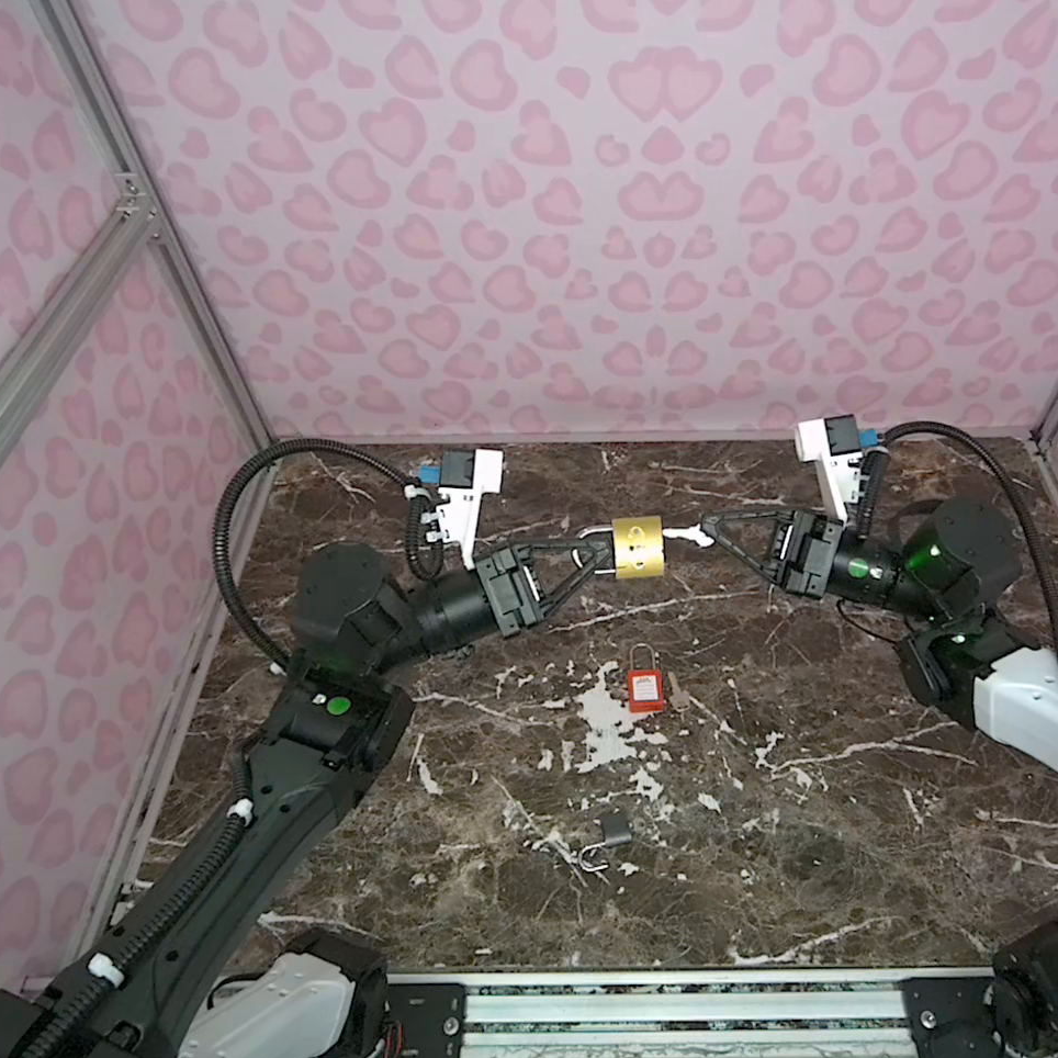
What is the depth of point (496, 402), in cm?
121.5
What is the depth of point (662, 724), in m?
0.941
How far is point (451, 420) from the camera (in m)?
1.249
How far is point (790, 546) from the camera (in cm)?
65.1
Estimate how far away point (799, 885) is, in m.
0.830
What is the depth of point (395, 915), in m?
0.812
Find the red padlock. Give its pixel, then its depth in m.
(649, 689), 0.949 m
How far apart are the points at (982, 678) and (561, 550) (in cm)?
31.9
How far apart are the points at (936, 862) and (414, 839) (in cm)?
54.1
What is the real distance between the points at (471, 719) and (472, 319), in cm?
52.3
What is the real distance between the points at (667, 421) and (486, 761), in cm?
57.7
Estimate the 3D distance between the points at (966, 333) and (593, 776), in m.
0.774
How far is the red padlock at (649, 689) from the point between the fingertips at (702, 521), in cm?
33.8
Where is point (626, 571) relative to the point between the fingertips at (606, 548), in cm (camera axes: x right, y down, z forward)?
1.5, 1.8, -0.2
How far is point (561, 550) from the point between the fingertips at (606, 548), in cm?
3.8
